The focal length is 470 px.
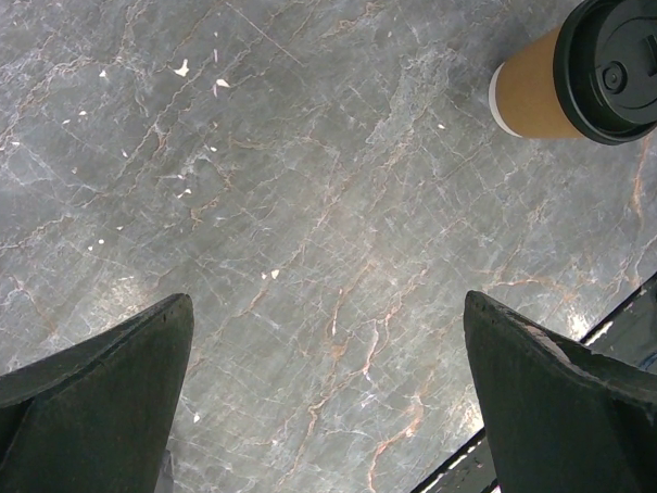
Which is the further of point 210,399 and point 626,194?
point 626,194

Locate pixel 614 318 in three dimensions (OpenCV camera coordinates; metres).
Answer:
(0.254, 0.064, 0.412)

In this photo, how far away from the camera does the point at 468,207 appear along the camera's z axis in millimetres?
359

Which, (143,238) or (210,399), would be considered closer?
(143,238)

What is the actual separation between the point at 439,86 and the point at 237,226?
178 mm

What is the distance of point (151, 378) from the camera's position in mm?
114

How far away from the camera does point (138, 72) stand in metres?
0.285

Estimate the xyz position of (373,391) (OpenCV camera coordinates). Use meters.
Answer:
(0.033, 0.109, 0.352)

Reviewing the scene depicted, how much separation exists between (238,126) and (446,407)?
26.5 cm

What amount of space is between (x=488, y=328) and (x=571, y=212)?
31.2 centimetres

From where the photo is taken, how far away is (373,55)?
12.82 inches

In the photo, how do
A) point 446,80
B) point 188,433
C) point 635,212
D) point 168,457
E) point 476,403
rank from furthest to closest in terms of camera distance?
1. point 635,212
2. point 476,403
3. point 446,80
4. point 188,433
5. point 168,457

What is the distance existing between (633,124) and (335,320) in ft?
0.736

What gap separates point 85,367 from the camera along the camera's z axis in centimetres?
8.7

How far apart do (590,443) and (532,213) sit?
1.081ft

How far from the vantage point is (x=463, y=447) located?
15.03 inches

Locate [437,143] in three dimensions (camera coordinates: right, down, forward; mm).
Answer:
(80, -76, 346)

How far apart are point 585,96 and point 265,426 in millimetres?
294

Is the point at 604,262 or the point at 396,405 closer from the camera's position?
the point at 396,405

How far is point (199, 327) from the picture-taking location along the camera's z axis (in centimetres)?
31.1

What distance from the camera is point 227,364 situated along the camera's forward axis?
0.319 metres

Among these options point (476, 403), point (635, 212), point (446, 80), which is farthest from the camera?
point (635, 212)

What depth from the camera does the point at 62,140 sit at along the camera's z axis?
27.7 centimetres
